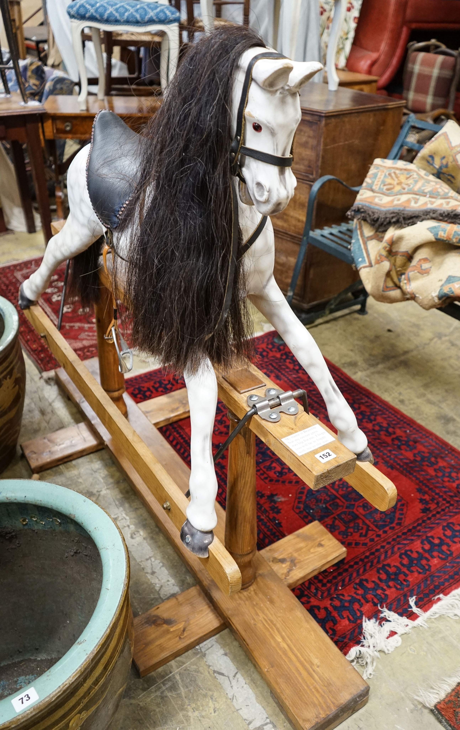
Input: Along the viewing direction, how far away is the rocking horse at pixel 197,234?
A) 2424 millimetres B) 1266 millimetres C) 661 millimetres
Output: B)
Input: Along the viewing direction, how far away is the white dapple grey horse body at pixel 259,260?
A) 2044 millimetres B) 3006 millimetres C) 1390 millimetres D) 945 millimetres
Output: C)
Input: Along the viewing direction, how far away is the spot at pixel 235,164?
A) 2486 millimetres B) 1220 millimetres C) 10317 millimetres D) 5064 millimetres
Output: B)
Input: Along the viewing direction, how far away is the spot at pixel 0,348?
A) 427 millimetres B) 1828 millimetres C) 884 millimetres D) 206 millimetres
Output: B)
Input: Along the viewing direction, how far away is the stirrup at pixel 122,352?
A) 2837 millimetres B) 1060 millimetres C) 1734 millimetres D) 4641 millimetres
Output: C)
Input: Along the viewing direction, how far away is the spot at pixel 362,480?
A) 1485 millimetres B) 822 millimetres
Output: A)
